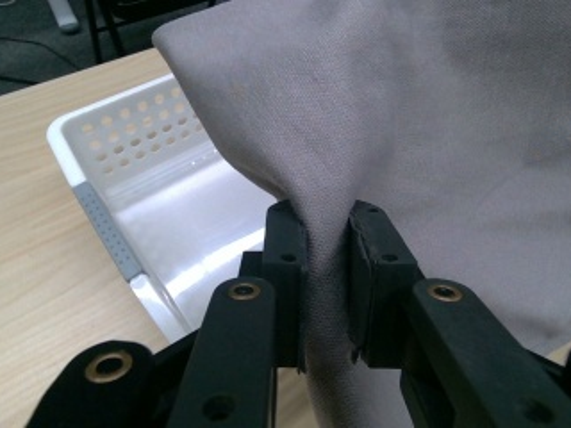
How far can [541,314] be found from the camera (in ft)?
0.489

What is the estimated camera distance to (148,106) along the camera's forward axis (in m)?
0.316

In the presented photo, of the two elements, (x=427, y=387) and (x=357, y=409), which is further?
(x=357, y=409)

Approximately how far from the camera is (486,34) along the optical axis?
12.9cm

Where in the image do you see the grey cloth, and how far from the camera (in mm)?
(484,134), 151 mm

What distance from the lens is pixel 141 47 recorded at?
151.3cm

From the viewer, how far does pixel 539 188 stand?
161mm

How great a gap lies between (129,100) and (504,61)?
261mm

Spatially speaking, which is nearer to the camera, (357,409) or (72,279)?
(357,409)

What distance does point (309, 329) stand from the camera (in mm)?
94

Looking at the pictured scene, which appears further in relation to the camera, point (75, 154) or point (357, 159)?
point (75, 154)

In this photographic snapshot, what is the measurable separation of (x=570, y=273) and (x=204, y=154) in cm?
30.2

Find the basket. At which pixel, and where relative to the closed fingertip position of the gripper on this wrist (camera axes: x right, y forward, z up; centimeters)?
[118,170], offset (-15.6, 22.3, 4.5)

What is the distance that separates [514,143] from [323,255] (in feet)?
0.369

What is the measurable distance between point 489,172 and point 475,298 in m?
0.106

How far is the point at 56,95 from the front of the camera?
414mm

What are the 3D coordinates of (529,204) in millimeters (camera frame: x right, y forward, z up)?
(102, 160, 4)

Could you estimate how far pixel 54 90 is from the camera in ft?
1.374

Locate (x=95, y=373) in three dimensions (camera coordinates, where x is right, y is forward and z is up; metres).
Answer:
(-0.029, 0.059, -0.024)
